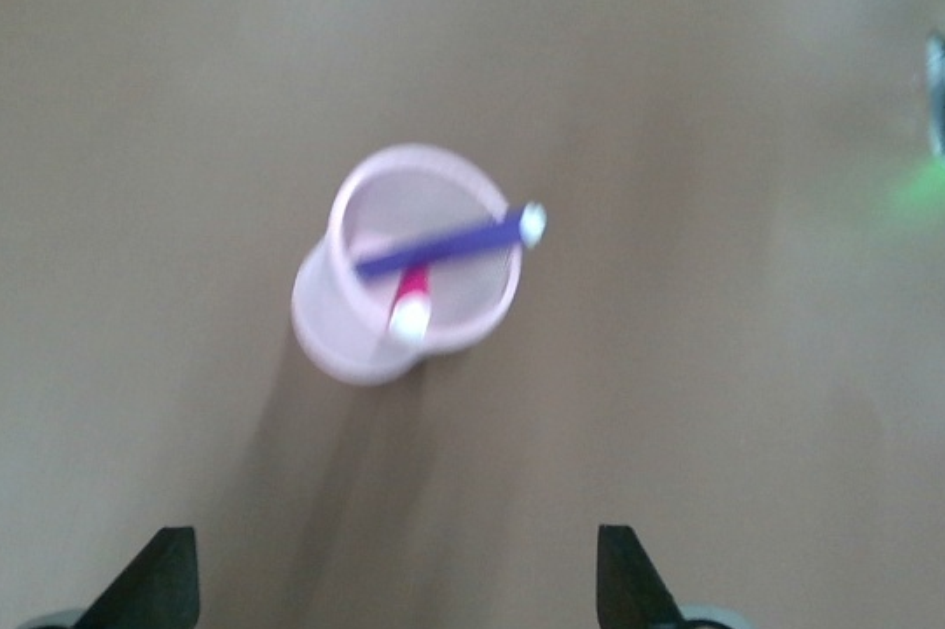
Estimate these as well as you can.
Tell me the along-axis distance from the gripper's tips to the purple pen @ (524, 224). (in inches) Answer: 4 inches
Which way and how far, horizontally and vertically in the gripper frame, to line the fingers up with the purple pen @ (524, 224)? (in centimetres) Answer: 4 centimetres right, 8 centimetres up
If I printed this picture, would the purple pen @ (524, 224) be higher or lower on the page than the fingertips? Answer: higher
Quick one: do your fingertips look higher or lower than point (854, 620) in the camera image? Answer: higher
